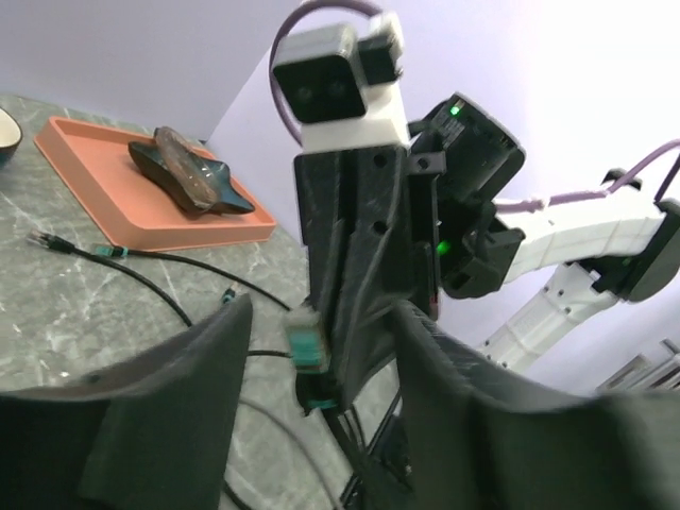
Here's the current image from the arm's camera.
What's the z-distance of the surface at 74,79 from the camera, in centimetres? Somewhere near 66.8 cm.
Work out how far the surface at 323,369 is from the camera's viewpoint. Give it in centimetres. Its depth is about 15.0 cm.
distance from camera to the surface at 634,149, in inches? Roughly 27.9 in from the viewpoint.
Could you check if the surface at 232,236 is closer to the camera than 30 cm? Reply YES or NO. NO
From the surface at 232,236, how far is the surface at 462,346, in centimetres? Around 62.7 cm.
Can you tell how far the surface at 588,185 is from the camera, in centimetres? I'd estimate 74.0 cm.
